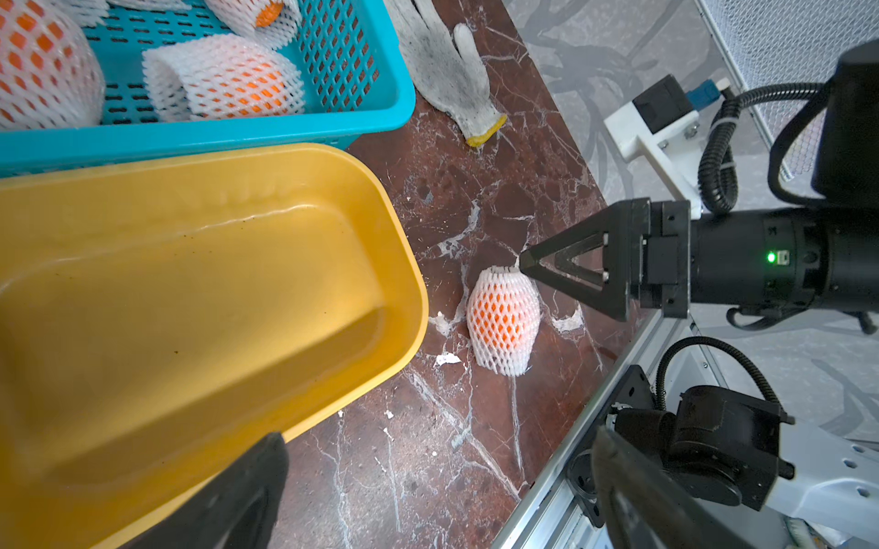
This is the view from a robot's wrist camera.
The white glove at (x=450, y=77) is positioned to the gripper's right.
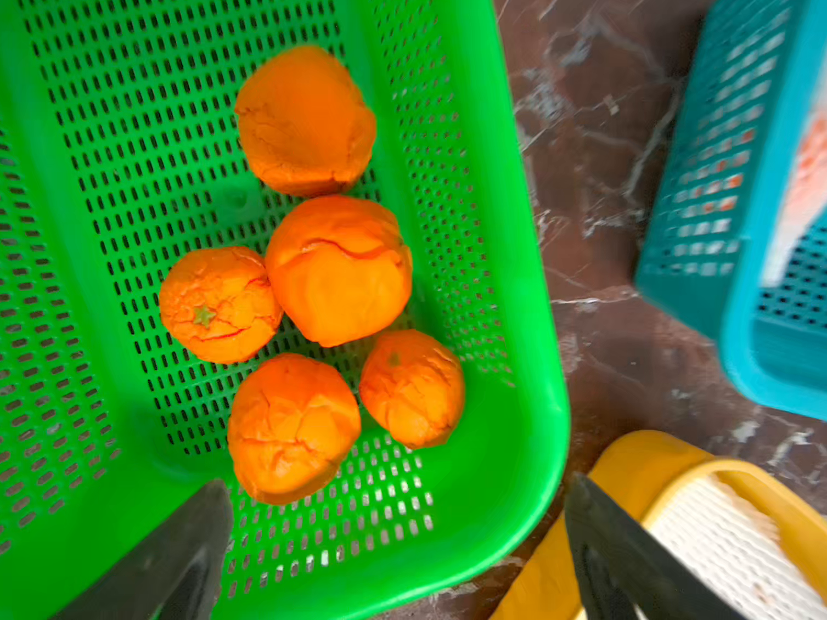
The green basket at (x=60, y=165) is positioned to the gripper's left.
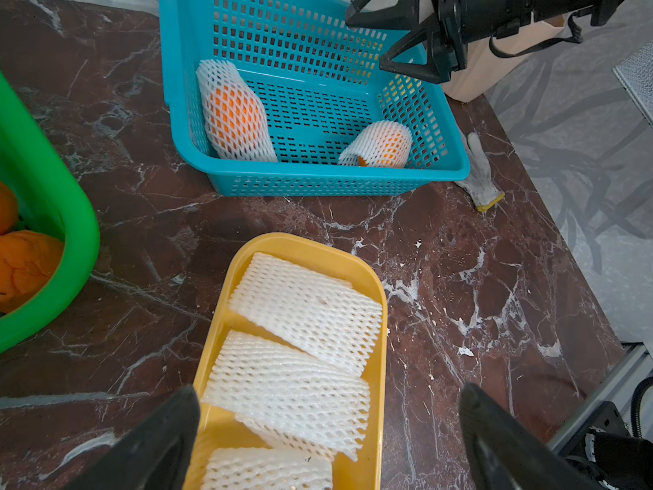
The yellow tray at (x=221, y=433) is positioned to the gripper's left.
